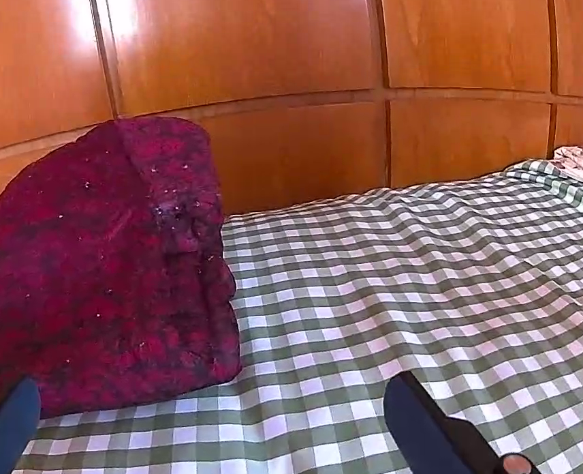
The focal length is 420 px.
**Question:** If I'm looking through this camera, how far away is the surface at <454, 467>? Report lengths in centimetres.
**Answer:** 7.5

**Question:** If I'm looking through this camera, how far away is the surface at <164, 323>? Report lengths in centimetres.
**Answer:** 25.2

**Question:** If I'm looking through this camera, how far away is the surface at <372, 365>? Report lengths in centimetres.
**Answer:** 30.1

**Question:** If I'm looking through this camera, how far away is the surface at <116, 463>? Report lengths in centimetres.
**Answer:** 22.0

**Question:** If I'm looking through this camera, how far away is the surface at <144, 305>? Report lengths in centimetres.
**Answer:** 26.3

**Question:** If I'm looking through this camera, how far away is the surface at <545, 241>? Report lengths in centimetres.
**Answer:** 48.2

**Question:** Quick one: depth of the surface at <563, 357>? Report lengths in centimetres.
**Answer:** 29.1

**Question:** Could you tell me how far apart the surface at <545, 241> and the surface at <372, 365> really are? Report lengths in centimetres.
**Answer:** 34.4

